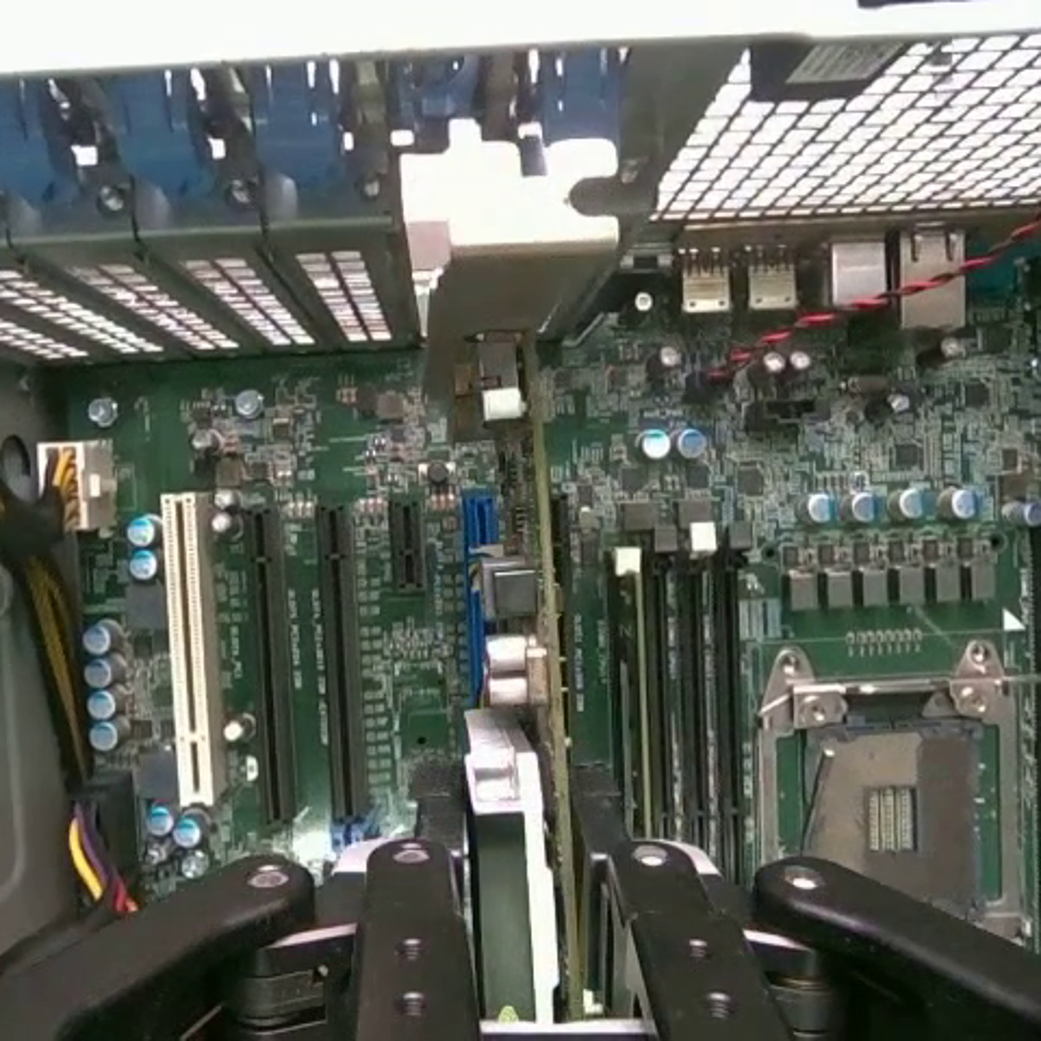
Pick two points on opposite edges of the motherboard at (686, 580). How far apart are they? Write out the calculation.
True span ≈ 27.6 cm
Opposite edges: (81, 549), (1034, 598)
Span in pixels = √((1034 − 81)² + (598 − 549)²) = 954 px
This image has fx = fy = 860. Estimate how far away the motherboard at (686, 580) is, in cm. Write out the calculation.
Distance from the camera = focal length × true span / span in pixels = 860 × 27.6 / 954 = 24.9 cm
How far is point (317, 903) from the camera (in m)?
0.10
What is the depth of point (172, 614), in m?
0.23
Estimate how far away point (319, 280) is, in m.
0.17
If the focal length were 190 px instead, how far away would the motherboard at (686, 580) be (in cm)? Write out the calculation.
Distance from the camera = focal length × true span / span in pixels = 190 × 27.6 / 954 = 5.5 cm
